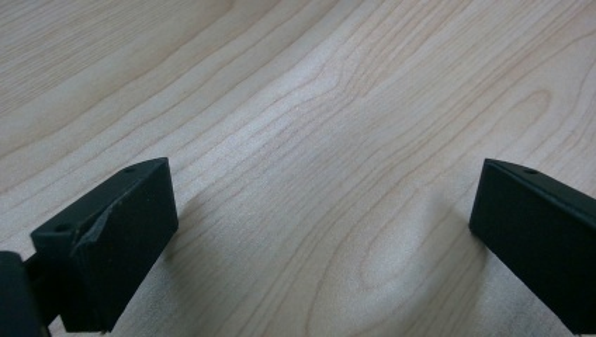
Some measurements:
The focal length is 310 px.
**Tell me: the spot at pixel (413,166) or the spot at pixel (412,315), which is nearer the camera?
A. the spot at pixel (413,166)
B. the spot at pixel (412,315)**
B

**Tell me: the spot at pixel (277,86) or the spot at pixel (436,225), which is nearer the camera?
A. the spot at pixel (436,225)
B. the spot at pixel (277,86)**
A

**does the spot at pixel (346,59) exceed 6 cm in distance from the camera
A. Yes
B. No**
A

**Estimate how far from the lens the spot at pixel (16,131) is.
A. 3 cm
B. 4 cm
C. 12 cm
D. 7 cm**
C

